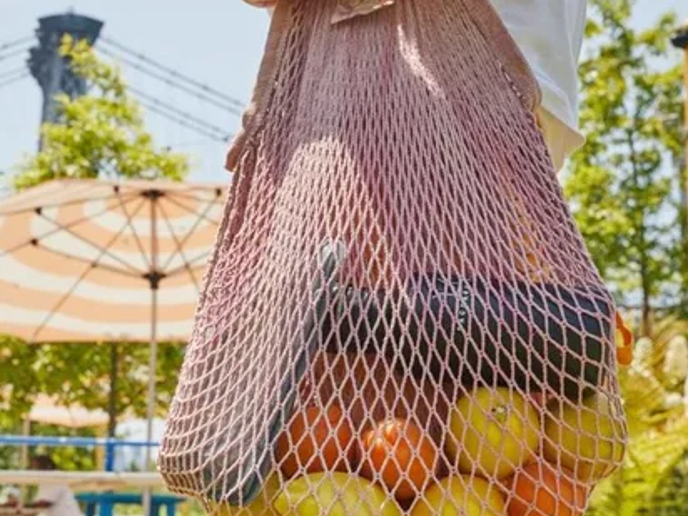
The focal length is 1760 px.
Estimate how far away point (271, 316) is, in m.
1.40
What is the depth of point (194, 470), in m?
1.39
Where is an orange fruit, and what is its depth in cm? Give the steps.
Pixel: (399, 458)
Endpoints: (369, 430), (428, 483)
Size in the image = √((428 − 369)² + (483 − 430)²) = 79 px
Real size ≈ 6.1 cm
Distance = focal length × real size / size in the image = 1760 × 6.1 / 79 = 135.9 cm
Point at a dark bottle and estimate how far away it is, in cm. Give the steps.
Pixel: (481, 333)
Endpoints: (324, 319), (612, 343)
Size in the image = √((612 − 324)² + (343 − 319)²) = 289 px
Real size ≈ 22.3 cm
Distance = focal length × real size / size in the image = 1760 × 22.3 / 289 = 135.8 cm
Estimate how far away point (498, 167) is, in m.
1.46
